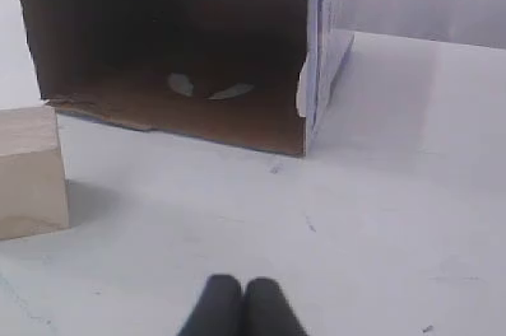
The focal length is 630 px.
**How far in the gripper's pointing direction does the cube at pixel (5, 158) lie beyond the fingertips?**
Approx. 0.247 m.

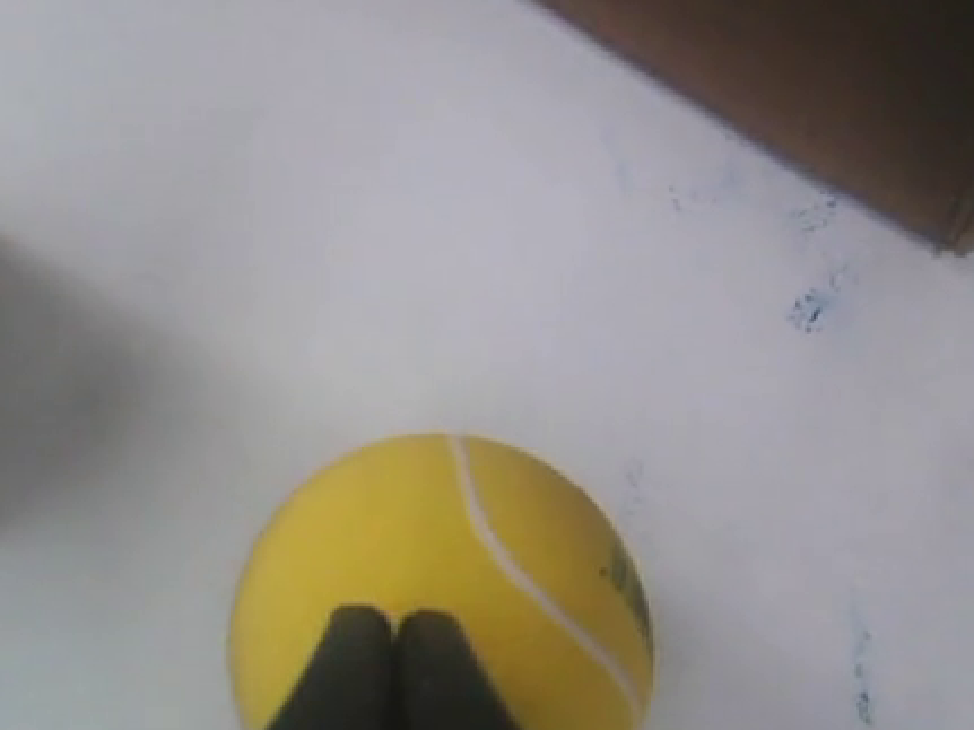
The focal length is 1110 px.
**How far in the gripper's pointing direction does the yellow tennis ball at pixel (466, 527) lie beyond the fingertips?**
Approx. 0.010 m.

